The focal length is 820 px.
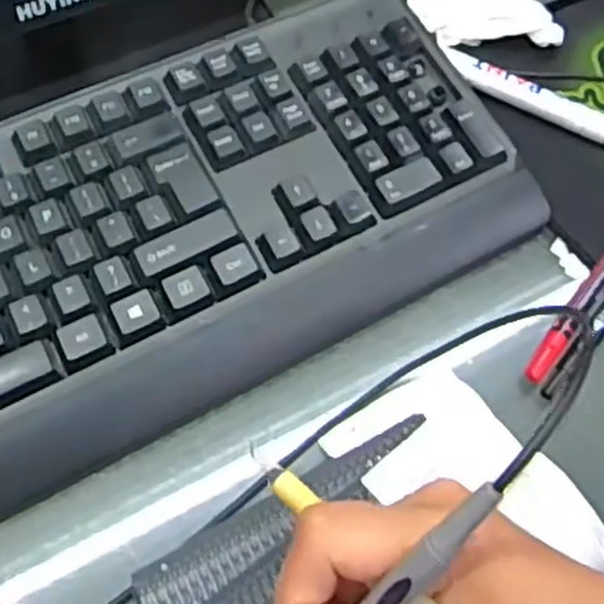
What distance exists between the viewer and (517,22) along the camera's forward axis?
0.459m

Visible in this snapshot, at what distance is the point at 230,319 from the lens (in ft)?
1.228

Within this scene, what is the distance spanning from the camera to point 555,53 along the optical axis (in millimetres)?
476

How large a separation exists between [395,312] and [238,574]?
139mm

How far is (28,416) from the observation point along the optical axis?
0.345m

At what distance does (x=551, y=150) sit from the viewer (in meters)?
0.446

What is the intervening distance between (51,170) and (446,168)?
190 mm

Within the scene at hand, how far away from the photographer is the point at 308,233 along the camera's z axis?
1.249ft

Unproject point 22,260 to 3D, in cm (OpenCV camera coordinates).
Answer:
(-12.3, -2.0, 35.5)

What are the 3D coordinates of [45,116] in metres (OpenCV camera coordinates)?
(-0.124, -0.090, 0.379)

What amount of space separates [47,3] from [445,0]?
0.234 metres

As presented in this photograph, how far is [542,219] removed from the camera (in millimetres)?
422

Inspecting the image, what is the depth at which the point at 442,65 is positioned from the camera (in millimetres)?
431

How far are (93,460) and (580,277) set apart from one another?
9.62 inches

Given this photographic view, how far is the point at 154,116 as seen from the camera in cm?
38.7

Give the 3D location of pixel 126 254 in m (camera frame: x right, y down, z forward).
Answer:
(-0.079, -0.023, 0.364)
